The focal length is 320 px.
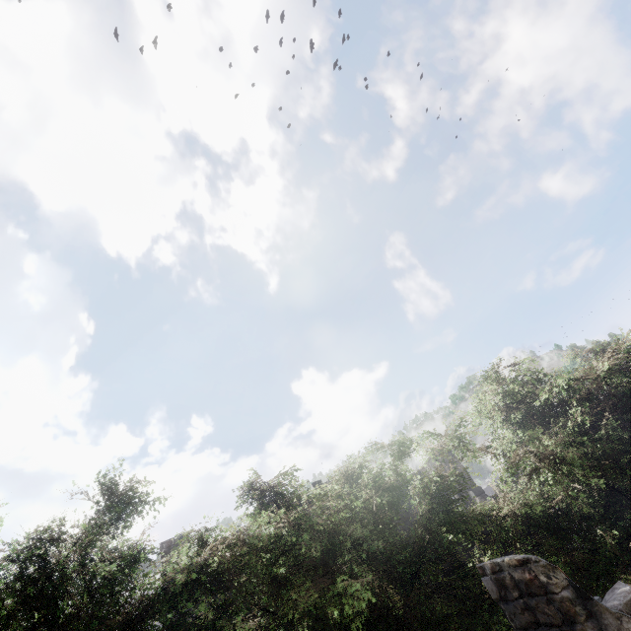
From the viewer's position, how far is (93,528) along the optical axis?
6.50 m

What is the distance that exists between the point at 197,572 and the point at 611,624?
7385 mm

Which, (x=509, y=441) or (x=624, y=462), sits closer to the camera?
(x=624, y=462)

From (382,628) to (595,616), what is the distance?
4882 millimetres

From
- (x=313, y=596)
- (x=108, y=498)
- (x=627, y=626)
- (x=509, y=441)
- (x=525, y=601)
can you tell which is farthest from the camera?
(x=509, y=441)

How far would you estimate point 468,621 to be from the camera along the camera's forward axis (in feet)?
29.3

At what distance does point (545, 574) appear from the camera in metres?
4.64

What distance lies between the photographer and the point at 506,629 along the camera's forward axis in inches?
332

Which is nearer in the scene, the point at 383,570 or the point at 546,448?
the point at 383,570

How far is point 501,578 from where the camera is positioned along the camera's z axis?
205 inches

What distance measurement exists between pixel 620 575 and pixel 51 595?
13.3m

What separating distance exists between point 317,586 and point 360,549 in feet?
3.72

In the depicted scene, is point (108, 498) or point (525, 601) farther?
point (108, 498)

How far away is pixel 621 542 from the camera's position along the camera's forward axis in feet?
36.2

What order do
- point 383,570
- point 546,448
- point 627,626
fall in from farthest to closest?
point 546,448
point 383,570
point 627,626

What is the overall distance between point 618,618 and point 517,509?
9.53 m

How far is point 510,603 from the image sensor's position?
5102 mm

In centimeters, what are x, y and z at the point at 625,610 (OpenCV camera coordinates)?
(481, 458, 490)

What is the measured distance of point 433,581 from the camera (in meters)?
9.72

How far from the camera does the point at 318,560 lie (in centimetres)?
706

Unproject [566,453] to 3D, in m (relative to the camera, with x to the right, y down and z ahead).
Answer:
(7.69, 4.21, 9.66)

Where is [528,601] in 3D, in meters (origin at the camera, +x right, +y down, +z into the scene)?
(3.27, 4.39, 4.84)

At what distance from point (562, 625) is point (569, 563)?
26.0 feet
